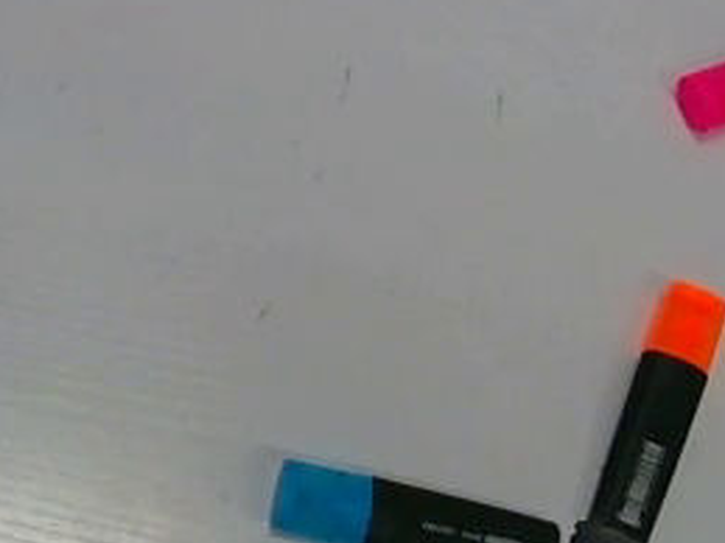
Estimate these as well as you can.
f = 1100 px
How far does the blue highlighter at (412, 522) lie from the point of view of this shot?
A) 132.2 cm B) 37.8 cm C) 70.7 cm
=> B) 37.8 cm
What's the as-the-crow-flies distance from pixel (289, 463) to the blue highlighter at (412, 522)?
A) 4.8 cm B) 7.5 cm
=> A) 4.8 cm
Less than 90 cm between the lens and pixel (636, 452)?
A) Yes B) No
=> A) Yes
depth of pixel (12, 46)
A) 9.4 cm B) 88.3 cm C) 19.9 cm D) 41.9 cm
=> D) 41.9 cm
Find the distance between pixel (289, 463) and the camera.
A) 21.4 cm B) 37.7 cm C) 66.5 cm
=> B) 37.7 cm
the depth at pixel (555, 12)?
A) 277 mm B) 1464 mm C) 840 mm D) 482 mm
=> D) 482 mm
